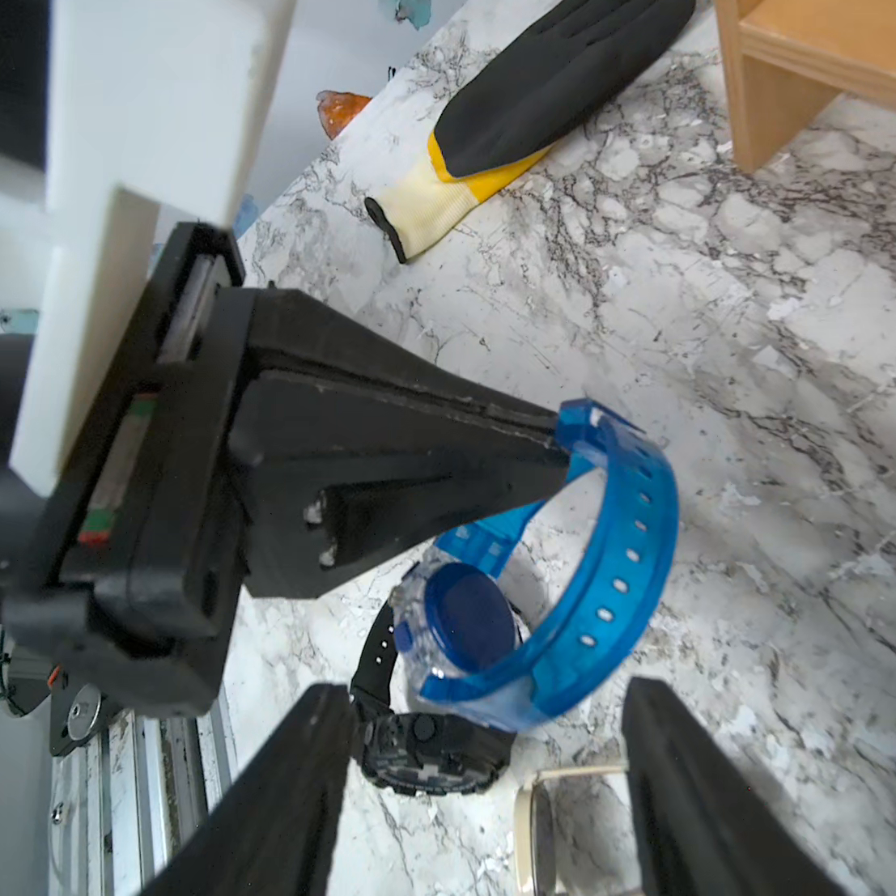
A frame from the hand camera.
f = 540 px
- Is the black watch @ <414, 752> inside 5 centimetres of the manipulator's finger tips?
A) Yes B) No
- B
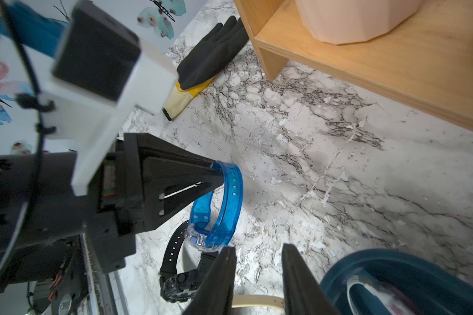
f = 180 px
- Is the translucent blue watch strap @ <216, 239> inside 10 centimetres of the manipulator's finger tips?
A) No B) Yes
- B
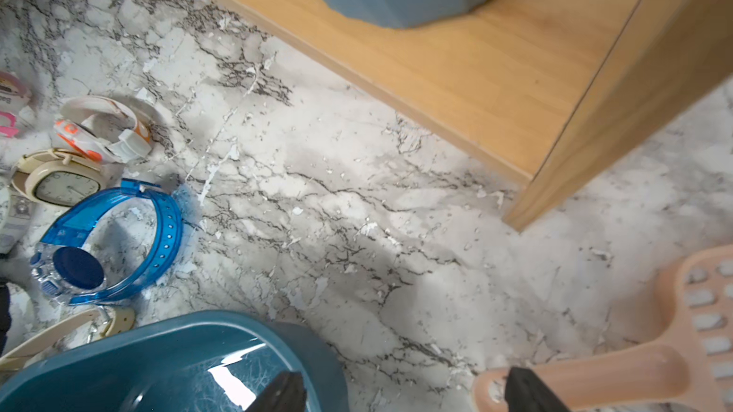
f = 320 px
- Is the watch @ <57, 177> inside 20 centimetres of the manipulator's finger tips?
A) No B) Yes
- A
